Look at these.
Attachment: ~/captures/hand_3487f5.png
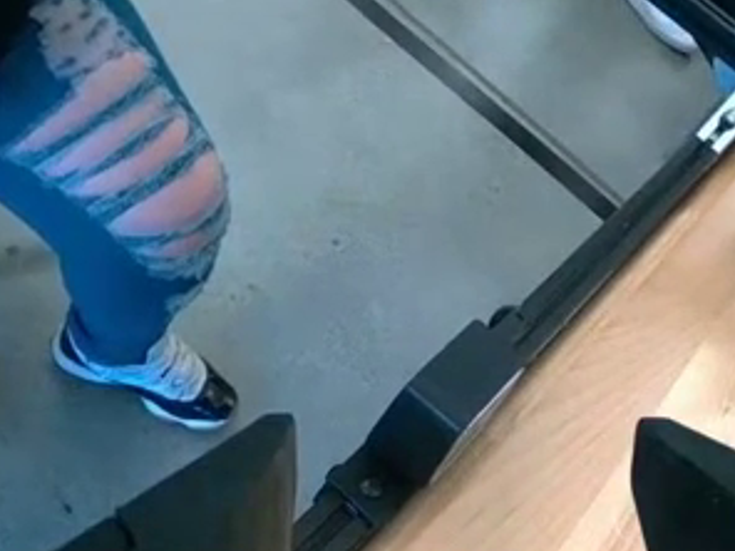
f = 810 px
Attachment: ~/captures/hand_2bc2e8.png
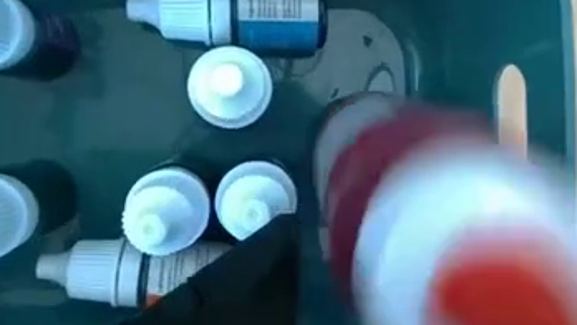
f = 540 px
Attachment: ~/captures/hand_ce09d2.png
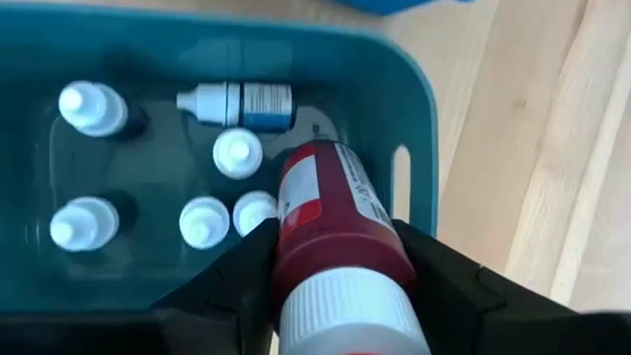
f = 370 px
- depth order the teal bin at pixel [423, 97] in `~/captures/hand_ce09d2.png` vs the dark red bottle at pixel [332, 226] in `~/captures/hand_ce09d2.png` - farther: The teal bin
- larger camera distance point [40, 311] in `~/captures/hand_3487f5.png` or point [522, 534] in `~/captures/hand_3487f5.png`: Point [40, 311] in `~/captures/hand_3487f5.png`
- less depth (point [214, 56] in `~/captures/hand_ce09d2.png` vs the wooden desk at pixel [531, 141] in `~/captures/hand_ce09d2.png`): Point [214, 56] in `~/captures/hand_ce09d2.png`
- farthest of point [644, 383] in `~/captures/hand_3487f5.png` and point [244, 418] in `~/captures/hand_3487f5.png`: Point [244, 418] in `~/captures/hand_3487f5.png`
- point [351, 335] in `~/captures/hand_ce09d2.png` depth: 2.4 inches
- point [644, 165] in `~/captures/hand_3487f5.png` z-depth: 76.8 inches
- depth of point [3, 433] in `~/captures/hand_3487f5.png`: 44.2 inches
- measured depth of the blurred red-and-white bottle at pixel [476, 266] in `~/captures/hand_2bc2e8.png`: 2.5 inches
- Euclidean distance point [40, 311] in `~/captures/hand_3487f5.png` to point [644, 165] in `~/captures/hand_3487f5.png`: 55.3 inches
